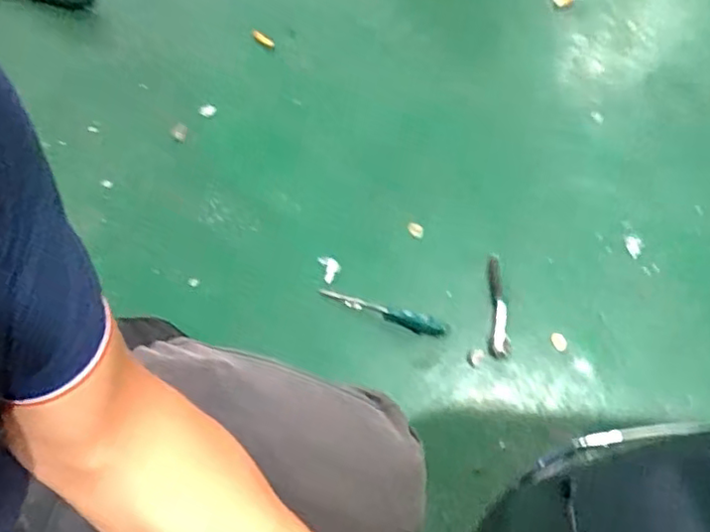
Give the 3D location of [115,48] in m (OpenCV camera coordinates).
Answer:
(-0.370, -0.337, 0.977)

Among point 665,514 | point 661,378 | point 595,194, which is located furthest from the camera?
point 595,194

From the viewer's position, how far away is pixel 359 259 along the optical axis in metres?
0.905

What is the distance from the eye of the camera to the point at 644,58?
0.999 metres

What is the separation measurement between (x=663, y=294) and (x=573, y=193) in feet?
0.656

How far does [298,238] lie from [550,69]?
0.513m

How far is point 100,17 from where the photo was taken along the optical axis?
993mm

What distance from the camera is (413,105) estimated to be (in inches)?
40.86

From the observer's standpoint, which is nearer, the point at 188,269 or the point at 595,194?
the point at 188,269

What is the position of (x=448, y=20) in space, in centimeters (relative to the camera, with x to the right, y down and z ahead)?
(17.1, -44.8, 115.4)

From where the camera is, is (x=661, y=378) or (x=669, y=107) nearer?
(x=661, y=378)

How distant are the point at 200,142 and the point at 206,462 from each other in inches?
24.00

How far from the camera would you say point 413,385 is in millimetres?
875

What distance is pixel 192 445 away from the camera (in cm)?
43.3

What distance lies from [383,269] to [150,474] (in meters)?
0.543

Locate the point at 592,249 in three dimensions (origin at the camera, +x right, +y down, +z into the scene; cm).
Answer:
(34.4, -2.4, 91.6)

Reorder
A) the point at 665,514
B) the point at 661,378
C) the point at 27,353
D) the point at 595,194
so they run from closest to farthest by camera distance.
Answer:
the point at 27,353, the point at 665,514, the point at 661,378, the point at 595,194

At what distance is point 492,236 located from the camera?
0.934 metres

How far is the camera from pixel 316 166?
94.3cm

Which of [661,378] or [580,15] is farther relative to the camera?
[580,15]

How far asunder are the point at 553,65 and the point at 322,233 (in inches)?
19.17

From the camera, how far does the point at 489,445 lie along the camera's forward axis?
33.48 inches

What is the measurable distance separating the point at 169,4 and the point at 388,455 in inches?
33.45
